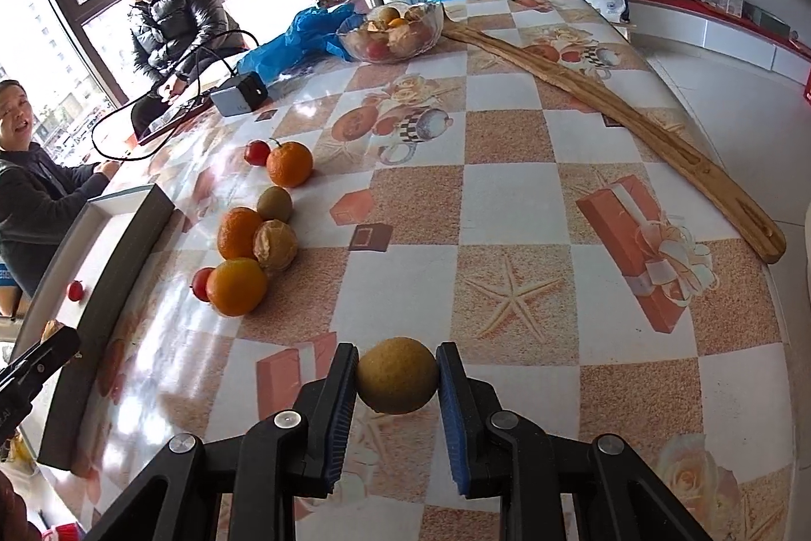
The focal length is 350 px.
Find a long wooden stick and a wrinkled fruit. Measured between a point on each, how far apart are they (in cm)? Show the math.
Long wooden stick: at (622, 112), depth ~ 20.1 cm
Wrinkled fruit: at (276, 244), depth ~ 19.8 cm
Gap in the image plane ~ 25.3 cm
Depth gap = 20.1 - 19.8 = 0.3 cm
Distance = sqrt(gap in the image plane**2 + depth gap**2) = sqrt(25.3**2 + 0.3**2) = 25.3 cm
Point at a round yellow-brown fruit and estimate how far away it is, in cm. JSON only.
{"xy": [398, 375], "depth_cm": 9.8}
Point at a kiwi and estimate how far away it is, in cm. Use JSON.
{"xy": [274, 203], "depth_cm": 22.3}
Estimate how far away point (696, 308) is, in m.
0.13
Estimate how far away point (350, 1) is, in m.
1.07
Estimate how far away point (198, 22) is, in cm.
100.0
